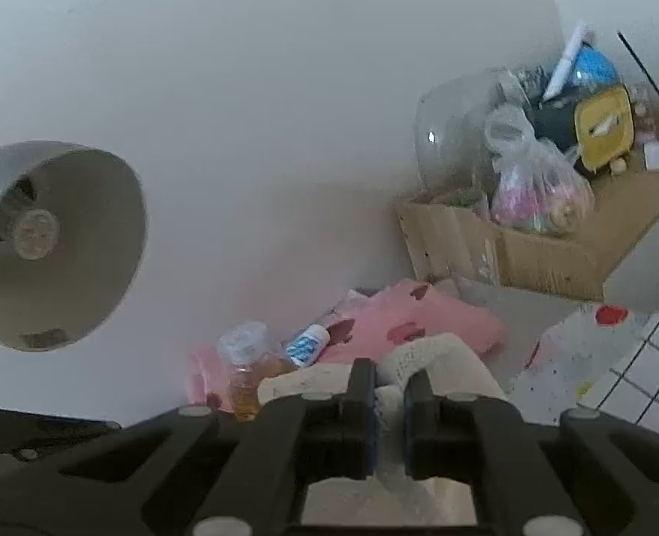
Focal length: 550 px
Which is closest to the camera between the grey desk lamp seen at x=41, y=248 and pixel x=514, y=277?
The grey desk lamp seen at x=41, y=248

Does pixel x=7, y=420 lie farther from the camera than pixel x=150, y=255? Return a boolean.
False

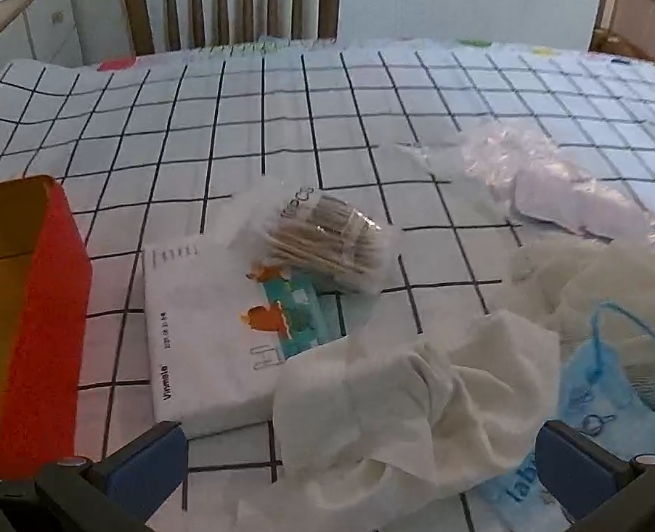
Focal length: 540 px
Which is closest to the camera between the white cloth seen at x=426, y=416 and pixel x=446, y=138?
The white cloth seen at x=426, y=416

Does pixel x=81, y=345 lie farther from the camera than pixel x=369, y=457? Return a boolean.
True

